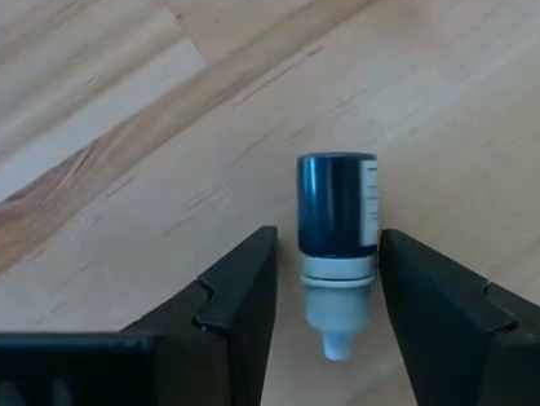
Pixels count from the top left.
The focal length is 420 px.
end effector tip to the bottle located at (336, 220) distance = 2 centimeters
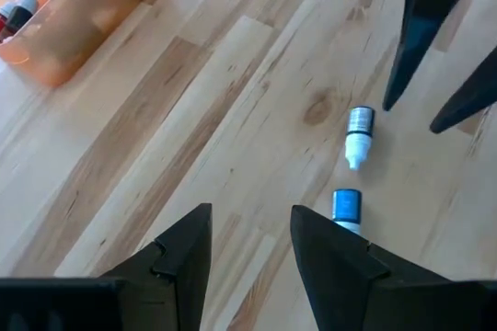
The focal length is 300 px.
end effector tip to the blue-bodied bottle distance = 12 centimeters
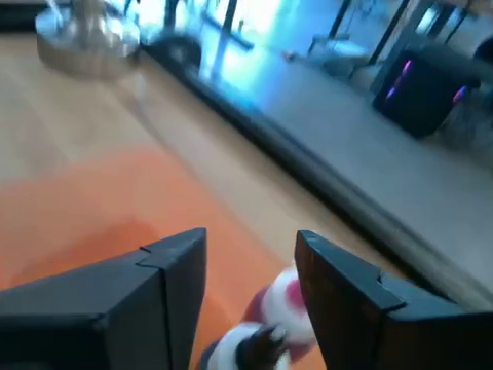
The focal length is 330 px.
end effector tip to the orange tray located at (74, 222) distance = 20 centimeters
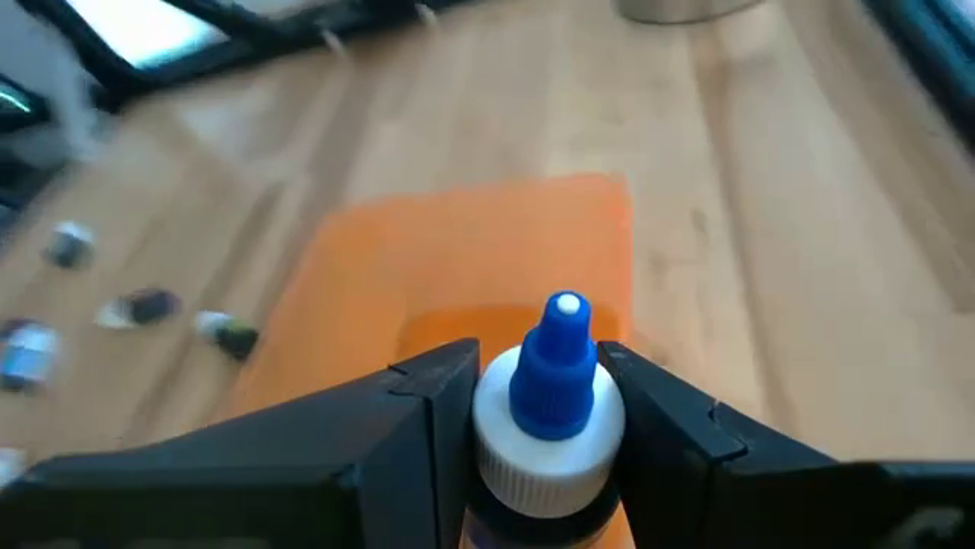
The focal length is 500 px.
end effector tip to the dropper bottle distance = 3 centimeters
